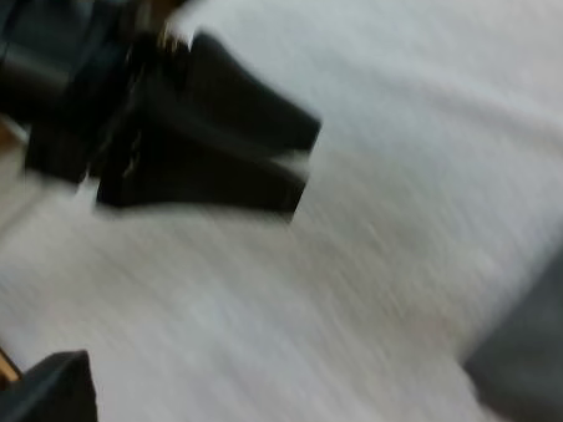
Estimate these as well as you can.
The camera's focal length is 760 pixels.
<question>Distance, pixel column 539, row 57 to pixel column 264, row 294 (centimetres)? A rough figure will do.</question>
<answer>26cm or so.</answer>
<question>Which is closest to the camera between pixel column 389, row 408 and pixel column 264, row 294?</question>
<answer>Pixel column 389, row 408 is in front.</answer>
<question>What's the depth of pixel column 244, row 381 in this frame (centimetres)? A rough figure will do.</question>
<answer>Somewhere near 49cm.</answer>
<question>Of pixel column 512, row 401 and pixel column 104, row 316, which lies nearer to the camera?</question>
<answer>Pixel column 512, row 401, I think.</answer>
